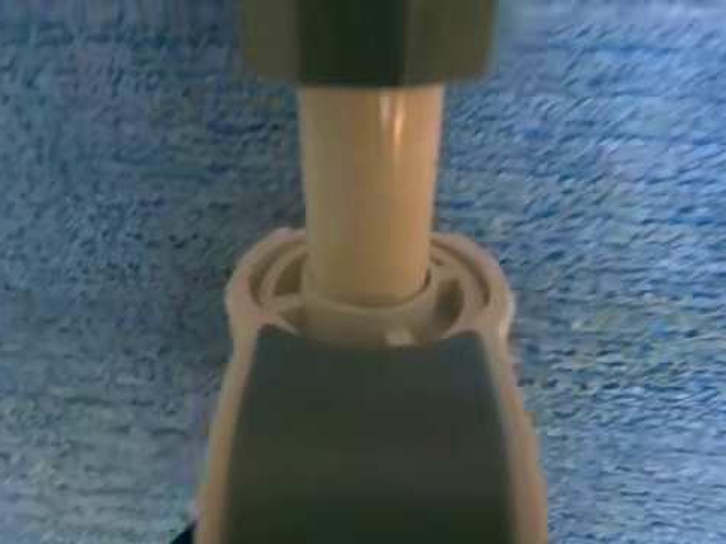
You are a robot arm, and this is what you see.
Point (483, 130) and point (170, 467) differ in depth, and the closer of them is point (483, 130).
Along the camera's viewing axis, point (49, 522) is 144 mm out.
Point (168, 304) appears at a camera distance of 114 mm.
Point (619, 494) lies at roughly 126 mm from the camera.
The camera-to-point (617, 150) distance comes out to 97 mm.
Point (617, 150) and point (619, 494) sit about 87 mm from each other.
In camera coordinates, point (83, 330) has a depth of 119 mm.
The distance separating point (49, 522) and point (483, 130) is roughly 165 mm.
